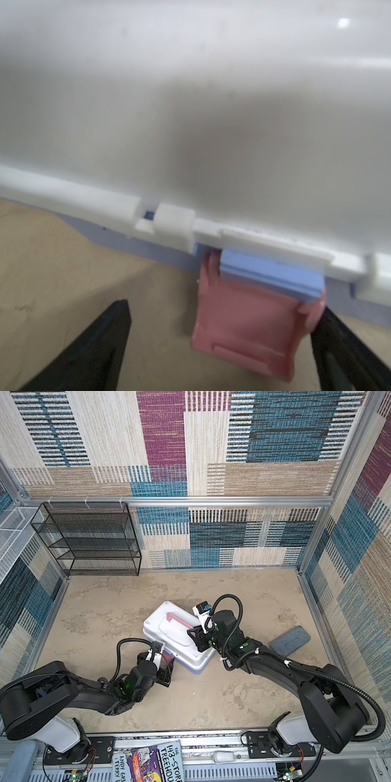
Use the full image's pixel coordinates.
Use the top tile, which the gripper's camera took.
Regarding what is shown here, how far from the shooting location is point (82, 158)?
0.210 ft

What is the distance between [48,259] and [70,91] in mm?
146

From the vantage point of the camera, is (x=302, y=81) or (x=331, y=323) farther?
(x=331, y=323)

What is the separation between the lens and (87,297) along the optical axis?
0.470 feet

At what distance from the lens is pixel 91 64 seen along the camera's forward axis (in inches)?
1.78

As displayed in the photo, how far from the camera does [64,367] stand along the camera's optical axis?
0.220ft

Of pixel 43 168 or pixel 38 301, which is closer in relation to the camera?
pixel 43 168

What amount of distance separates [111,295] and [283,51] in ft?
0.49

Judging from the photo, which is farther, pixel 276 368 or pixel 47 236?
pixel 47 236

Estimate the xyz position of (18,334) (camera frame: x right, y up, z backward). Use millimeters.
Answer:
(-100, -75, -139)

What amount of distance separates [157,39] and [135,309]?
13.3cm

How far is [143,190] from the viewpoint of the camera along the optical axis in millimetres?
65

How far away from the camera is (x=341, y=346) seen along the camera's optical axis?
2.61 inches

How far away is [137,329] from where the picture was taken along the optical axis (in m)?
0.13

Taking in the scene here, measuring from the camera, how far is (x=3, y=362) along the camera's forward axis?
13.2cm

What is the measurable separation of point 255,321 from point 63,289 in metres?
0.12

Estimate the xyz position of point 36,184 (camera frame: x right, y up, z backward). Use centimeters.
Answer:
(-5.0, 0.3, -7.6)
